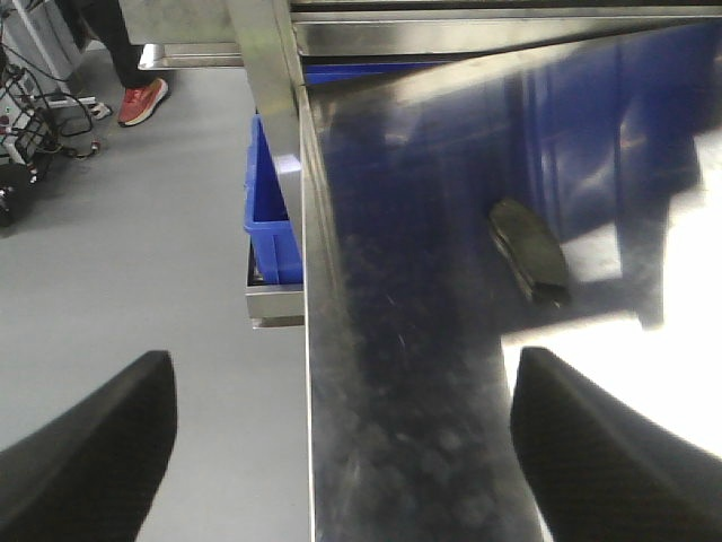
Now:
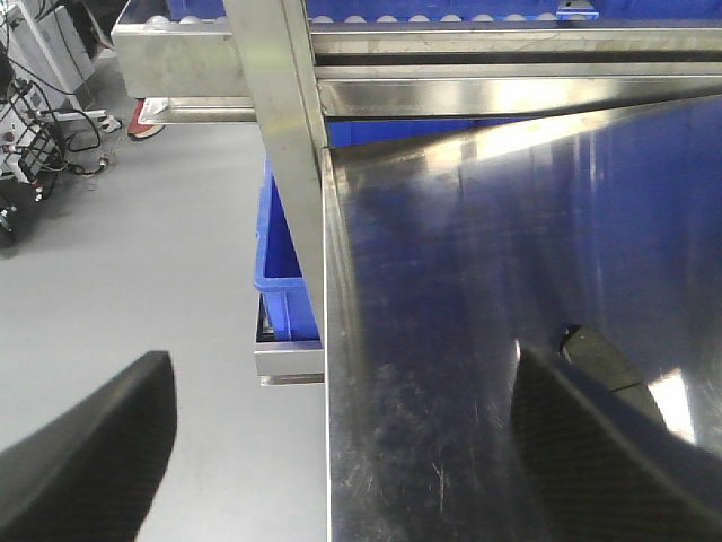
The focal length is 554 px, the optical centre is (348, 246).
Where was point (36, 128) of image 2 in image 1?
[30, 111]
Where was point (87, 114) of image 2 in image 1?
[78, 100]
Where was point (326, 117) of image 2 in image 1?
[302, 58]
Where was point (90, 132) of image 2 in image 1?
[81, 119]
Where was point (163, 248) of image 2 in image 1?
[155, 223]
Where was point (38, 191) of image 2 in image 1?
[34, 173]
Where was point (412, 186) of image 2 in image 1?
[375, 111]
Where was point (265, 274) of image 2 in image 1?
[254, 219]
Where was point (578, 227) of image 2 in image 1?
[509, 132]
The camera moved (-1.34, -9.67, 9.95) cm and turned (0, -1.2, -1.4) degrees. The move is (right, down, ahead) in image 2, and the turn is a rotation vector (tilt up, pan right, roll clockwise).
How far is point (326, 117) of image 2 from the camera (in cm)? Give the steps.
Match in image 1: (302, 58)
Lens distortion: small
With the camera's turn undone = (302, 58) rotated by (0, 1.2, 1.4) degrees = (318, 57)
Parallax in y = 57 - 117 = -60 px
Pixels from centre = 57 - 246 = -189 px
Depth = (focal length × move down - pixels from centre × move ahead) / parallax = (554 × (-9.67) - (-189) × 9.95) / (-60) = (-5357.18 - (-1880.55)) / (-60) = -3476.63 / (-60) = 57.9 cm
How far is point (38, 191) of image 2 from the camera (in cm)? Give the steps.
Match in image 1: (34, 173)
Lens distortion: small
With the camera's turn undone = (34, 173) rotated by (0, 1.2, 1.4) degrees = (51, 166)
Parallax in y = 166 - 191 = -25 px
Pixels from centre = 166 - 246 = -80 px
Depth = (focal length × move down - pixels from centre × move ahead) / parallax = (554 × (-9.67) - (-80) × 9.95) / (-25) = (-5357.18 - (-796)) / (-25) = -4561.18 / (-25) = 182.4 cm
